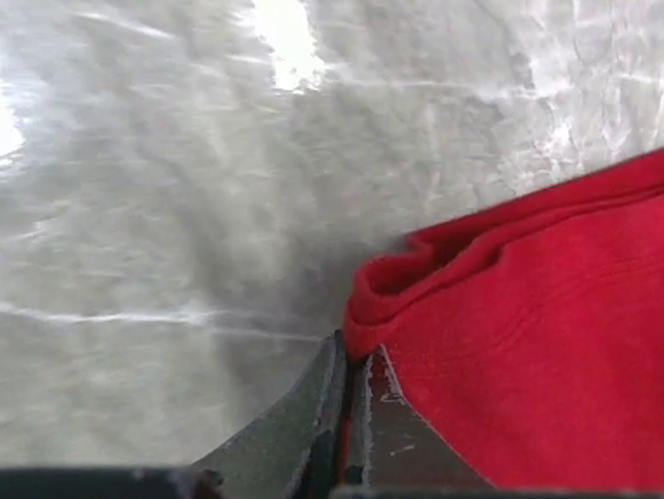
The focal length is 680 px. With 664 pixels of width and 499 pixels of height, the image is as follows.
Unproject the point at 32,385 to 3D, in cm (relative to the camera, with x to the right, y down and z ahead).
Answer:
(-7.4, 3.4, 17.1)

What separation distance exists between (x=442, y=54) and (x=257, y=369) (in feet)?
0.312

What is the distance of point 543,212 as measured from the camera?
0.188m

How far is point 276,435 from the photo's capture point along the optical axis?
0.090m

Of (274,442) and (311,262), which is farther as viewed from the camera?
(311,262)

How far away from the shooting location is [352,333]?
16.5 centimetres

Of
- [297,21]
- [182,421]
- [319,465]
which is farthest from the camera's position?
[182,421]

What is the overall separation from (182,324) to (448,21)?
0.101 metres

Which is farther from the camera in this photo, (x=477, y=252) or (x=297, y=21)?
(x=477, y=252)

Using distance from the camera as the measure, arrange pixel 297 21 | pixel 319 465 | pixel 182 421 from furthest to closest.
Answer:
pixel 182 421
pixel 297 21
pixel 319 465

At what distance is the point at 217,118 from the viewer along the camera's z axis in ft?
0.537

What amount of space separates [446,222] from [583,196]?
1.66 inches

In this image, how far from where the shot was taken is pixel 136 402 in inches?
7.01

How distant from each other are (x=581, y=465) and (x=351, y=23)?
154 mm

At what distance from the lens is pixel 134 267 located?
169 mm

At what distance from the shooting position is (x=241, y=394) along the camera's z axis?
184 millimetres

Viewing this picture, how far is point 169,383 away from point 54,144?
0.065 m

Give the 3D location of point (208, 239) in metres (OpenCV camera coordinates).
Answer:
(-0.030, -0.002, 0.171)

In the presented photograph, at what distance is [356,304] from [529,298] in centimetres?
5.6

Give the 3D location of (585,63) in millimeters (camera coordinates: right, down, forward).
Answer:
(68, -50, 179)

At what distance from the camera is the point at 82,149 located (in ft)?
0.522

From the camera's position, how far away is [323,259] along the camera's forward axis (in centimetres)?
17.8

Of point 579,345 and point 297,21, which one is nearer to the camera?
point 297,21
